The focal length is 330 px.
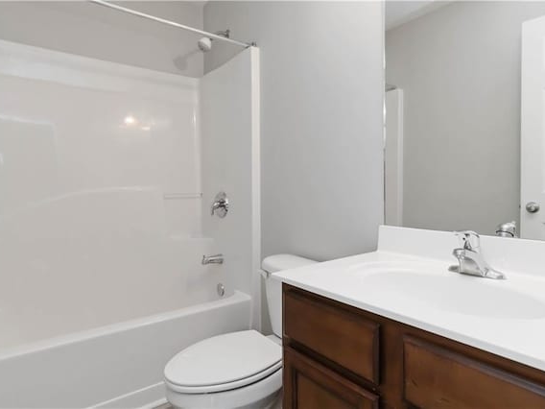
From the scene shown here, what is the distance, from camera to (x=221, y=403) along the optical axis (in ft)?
3.61

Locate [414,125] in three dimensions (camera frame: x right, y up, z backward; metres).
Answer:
(0.52, 0.29, -1.25)

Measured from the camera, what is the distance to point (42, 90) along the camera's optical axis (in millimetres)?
1920

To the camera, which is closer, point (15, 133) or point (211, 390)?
point (211, 390)

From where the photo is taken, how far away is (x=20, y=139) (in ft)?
6.12

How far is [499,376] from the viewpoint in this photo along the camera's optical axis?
557 mm

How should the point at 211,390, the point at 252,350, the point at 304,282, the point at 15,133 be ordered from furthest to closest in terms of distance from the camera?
the point at 15,133, the point at 252,350, the point at 211,390, the point at 304,282

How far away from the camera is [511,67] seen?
3.28 ft

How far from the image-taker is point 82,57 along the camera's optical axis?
2035 mm

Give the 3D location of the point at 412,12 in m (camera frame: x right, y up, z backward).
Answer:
(0.51, 0.70, -1.23)

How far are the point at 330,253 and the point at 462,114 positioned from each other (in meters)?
0.75

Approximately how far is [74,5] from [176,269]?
71.2 inches

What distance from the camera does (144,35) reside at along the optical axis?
2.33m

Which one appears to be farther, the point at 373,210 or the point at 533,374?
the point at 373,210

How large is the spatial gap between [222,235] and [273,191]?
1.92 feet

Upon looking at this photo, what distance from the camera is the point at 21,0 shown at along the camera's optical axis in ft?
6.24

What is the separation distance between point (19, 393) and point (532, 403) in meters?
1.60

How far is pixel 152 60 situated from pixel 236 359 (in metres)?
2.09

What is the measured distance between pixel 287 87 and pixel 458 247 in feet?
3.64

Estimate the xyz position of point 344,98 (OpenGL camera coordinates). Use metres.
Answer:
(0.31, 0.45, -1.43)

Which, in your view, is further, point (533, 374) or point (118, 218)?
point (118, 218)

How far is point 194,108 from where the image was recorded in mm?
2489

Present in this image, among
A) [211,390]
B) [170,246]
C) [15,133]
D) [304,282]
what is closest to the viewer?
[304,282]
